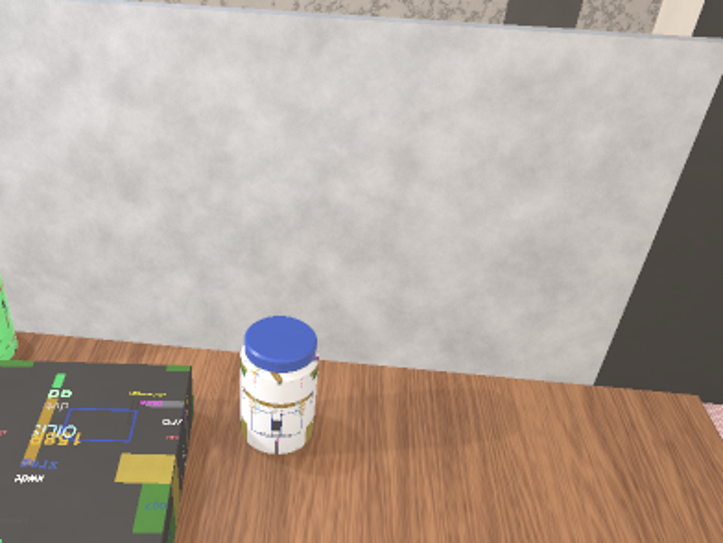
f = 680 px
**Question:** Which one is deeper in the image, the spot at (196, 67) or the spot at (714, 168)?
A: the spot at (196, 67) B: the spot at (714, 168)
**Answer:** B

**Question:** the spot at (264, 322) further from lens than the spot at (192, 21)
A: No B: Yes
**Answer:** A

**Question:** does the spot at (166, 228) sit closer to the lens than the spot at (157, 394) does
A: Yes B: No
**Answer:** B

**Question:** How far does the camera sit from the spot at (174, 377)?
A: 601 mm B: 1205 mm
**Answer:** A

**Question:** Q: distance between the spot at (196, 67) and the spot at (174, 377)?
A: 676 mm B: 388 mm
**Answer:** B

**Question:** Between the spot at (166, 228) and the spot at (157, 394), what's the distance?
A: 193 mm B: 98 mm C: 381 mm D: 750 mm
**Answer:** C

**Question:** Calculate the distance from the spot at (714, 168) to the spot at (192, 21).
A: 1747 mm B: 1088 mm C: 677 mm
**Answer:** B

